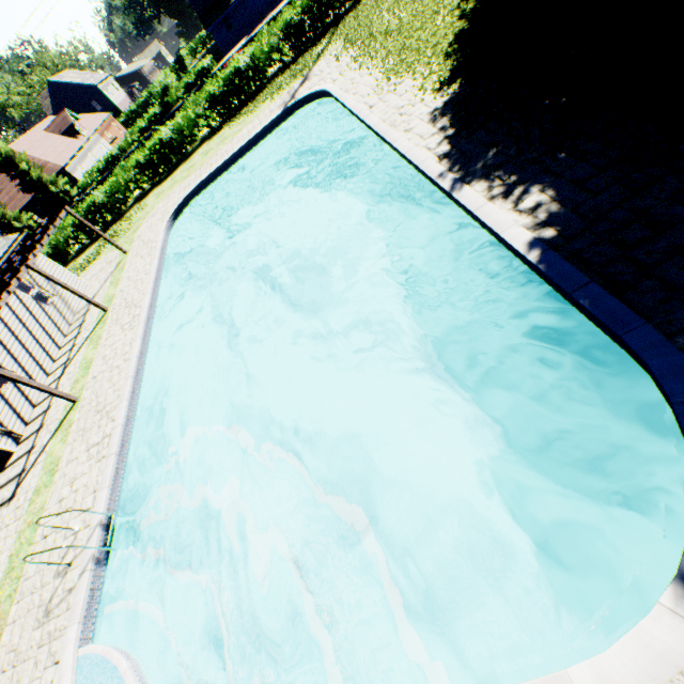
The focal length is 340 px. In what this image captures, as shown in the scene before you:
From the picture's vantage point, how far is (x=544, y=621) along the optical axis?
450cm

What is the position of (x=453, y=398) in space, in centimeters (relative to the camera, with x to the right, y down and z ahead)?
(226, 114, 692)

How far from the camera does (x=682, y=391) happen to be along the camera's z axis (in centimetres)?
342

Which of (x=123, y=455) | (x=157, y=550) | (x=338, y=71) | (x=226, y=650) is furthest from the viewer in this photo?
(x=338, y=71)

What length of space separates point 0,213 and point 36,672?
48.5 metres

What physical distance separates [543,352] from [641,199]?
279 centimetres

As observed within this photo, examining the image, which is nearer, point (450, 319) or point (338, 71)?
point (450, 319)

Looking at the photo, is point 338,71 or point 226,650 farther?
point 338,71

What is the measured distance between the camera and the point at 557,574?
4688 millimetres

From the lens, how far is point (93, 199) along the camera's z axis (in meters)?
23.4

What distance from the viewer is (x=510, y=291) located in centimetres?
719

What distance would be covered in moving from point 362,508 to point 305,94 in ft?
56.6

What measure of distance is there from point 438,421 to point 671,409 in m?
3.63

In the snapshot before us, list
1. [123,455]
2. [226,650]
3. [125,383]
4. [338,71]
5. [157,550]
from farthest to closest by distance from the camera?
1. [338,71]
2. [125,383]
3. [123,455]
4. [157,550]
5. [226,650]

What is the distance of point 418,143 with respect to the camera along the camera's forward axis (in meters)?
8.48

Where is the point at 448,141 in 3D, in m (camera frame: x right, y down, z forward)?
(2.44, -4.61, 7.86)

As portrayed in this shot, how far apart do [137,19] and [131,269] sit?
99.3 metres

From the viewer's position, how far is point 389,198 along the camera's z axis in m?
12.6

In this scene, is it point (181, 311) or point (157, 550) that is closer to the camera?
point (157, 550)

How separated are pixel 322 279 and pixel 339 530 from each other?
26.4 feet

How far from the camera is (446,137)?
799 centimetres

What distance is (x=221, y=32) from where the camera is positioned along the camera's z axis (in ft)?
149

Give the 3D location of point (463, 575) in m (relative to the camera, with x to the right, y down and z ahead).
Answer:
(1.86, 3.58, 5.24)
